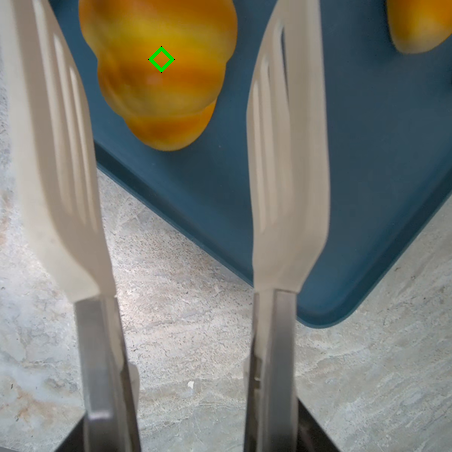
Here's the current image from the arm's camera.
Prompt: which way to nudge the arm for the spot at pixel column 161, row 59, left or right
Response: left

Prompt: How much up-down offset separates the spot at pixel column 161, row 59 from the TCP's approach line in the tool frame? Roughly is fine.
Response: up 103 millimeters

